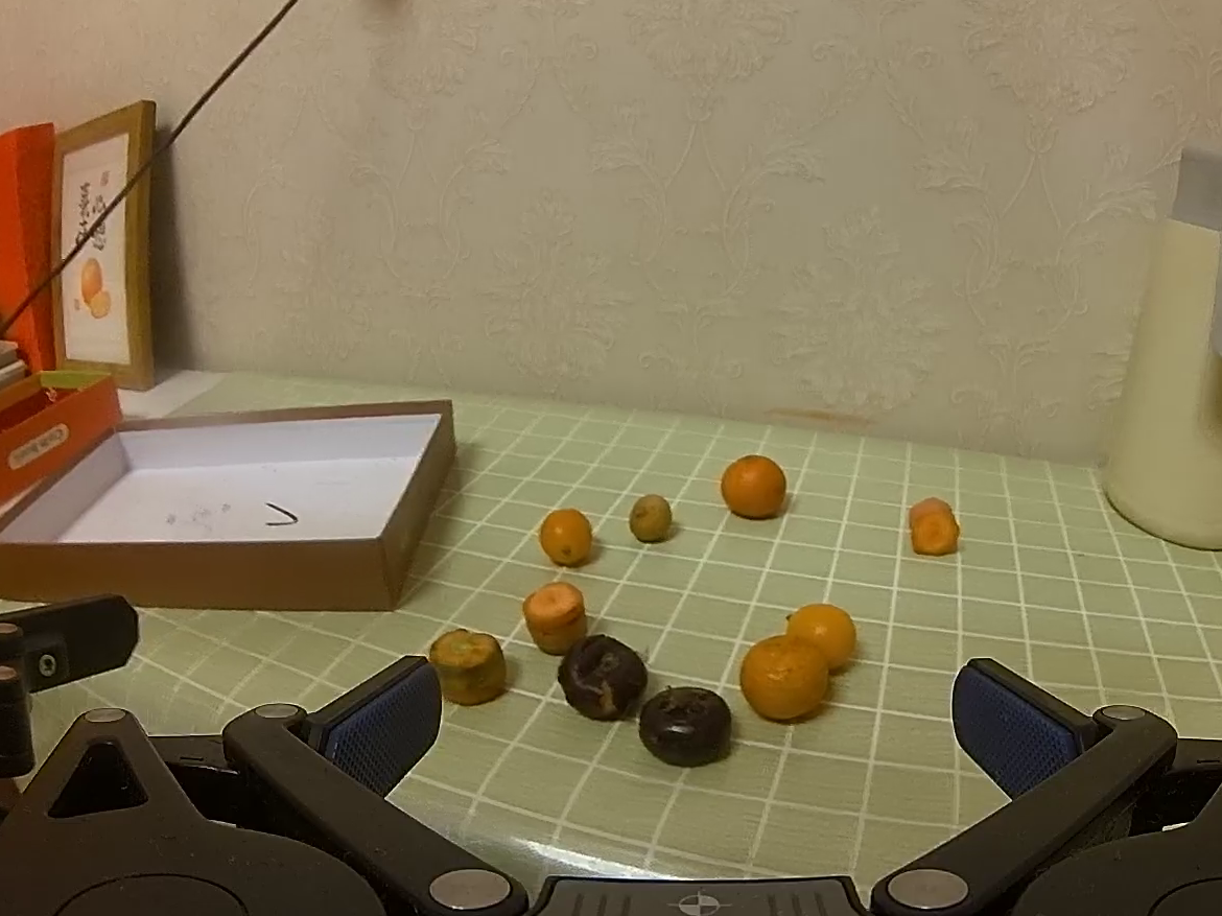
Find the shallow brown box near <290, 511> in the image. Is the dark round fruit near <685, 723> to the right or left of it? Format: JSON

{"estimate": "right"}

Is the dark round fruit near <685, 723> over 5.1 centimetres across? Format: JSON

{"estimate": false}

Compared with 7 centimetres, is the orange near <783, 671> narrower? Format: JSON

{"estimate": true}

left or right: which way does the orange near <783, 671> go to reach the shallow brown box near <290, 511>? Format: JSON

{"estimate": "left"}

The dark round fruit near <685, 723> is staying where it is; to get the shallow brown box near <290, 511> there, must it go farther from the camera or closer to it? Format: JSON

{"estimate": "closer"}

in the picture, is the shallow brown box near <290, 511> down or up relative to the dark round fruit near <685, 723>? Format: JSON

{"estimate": "up"}

Is the shallow brown box near <290, 511> supposed to come closer to the camera or go farther from the camera to get to the orange near <783, 671>? Format: JSON

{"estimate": "closer"}

